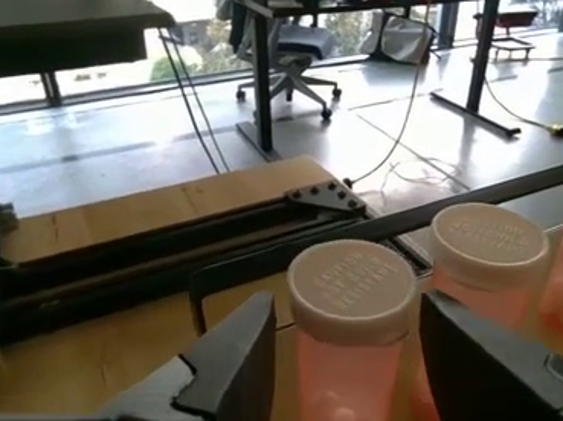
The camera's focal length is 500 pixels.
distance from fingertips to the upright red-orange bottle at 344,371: 1.3 centimeters
